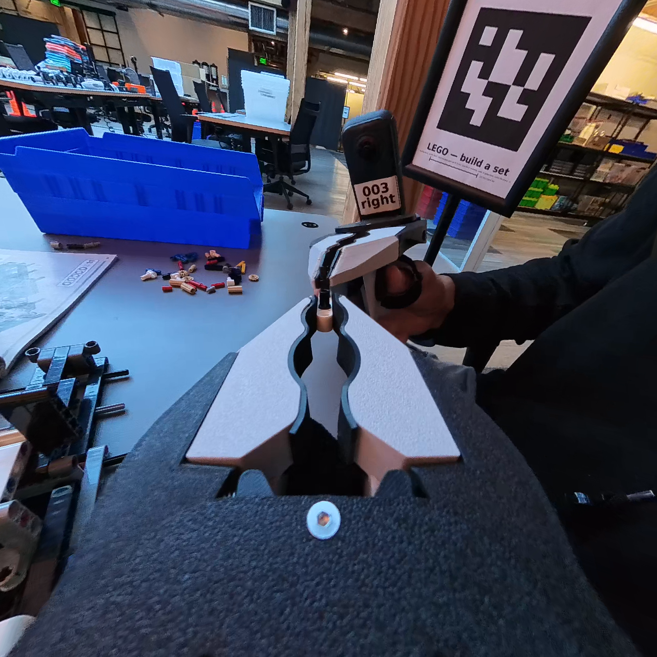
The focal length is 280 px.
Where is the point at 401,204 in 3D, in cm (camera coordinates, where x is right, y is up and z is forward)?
(6.9, 11.7, 26.0)

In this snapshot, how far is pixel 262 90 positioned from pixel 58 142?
3.80m

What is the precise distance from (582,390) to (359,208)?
0.823 feet

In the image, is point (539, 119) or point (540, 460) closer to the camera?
point (540, 460)

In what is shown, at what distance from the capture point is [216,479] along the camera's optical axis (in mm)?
59

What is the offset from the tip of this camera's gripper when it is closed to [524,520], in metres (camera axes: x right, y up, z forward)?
(0.038, -0.052, -0.099)

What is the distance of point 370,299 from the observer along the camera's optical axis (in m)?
0.19

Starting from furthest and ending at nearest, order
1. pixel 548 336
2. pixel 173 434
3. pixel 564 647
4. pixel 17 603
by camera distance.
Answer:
pixel 548 336 > pixel 17 603 > pixel 173 434 > pixel 564 647

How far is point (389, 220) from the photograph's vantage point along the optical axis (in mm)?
228

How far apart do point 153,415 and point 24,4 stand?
29.129 feet

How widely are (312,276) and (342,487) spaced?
0.13m

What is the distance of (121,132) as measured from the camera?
3.97m

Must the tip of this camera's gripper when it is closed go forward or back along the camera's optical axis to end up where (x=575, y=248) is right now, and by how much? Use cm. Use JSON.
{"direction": "forward", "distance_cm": 17.3}

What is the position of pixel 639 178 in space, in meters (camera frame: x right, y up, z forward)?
(4.950, 2.392, 4.394)

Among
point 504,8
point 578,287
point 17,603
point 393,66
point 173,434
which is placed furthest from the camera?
point 393,66

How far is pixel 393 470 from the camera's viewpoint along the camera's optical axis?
0.07m

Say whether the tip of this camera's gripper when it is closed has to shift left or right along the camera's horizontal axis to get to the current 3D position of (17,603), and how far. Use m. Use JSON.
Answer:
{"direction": "left", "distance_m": 0.117}

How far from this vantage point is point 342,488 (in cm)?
17.0

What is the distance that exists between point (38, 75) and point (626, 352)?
393.7 cm

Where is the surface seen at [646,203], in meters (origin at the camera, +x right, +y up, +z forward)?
(0.285, 0.112, 0.247)

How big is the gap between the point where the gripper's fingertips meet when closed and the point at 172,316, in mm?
199

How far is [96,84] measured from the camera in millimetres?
2896

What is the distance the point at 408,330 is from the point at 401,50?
0.66 m

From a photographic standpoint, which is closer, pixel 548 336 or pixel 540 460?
pixel 540 460

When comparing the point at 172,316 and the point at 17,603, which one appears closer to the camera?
the point at 17,603

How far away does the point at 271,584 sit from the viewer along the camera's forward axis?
4.2cm

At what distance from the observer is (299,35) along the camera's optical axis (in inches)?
150.39
